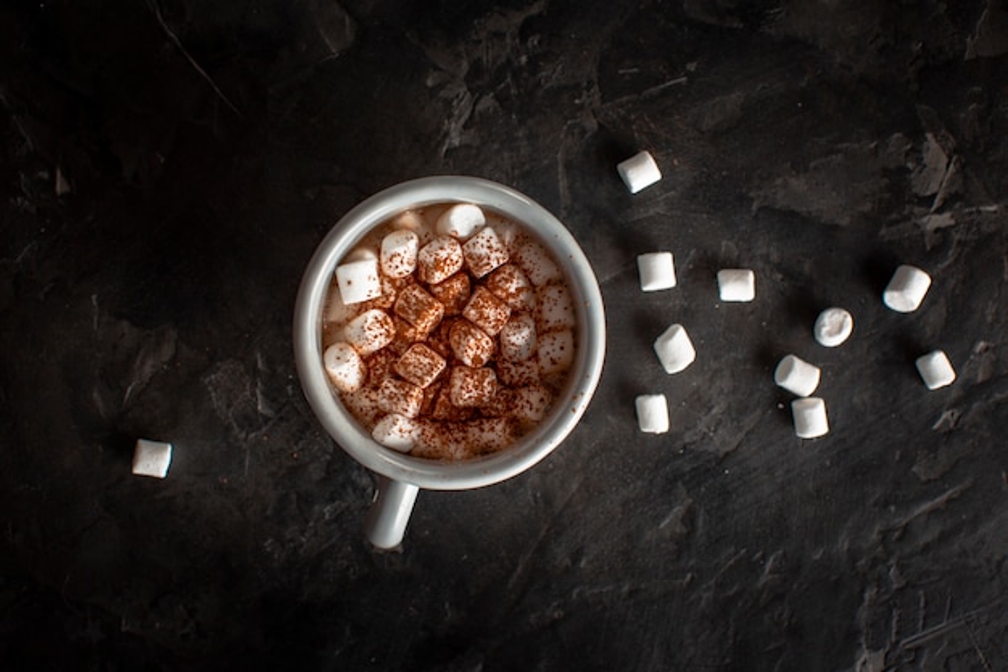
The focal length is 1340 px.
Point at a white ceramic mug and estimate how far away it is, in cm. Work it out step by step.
Location: (425, 469)
Opposite edges: (384, 547), (493, 182)
Span in the image = √((493 − 384)² + (547 − 182)²) = 381 px
Physical span ≈ 12.1 cm
Depth = focal length × physical span / span in the image = 1340 × 12.1 / 381 = 42.6 cm
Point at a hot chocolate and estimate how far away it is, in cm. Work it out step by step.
Location: (448, 332)
Opposite edges: (396, 448), (496, 213)
Span in the image = √((496 − 396)² + (448 − 213)²) = 255 px
Physical span ≈ 8.3 cm
Depth = focal length × physical span / span in the image = 1340 × 8.3 / 255 = 43.6 cm
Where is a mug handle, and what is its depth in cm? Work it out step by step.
Location: (390, 513)
Opposite edges: (379, 547), (400, 481)
Span in the image = √((400 − 379)² + (547 − 481)²) = 69 px
Physical span ≈ 2.3 cm
Depth = focal length × physical span / span in the image = 1340 × 2.3 / 69 = 44.7 cm
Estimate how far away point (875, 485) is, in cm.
50.6
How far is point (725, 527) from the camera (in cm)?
50.4
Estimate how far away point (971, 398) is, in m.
0.507
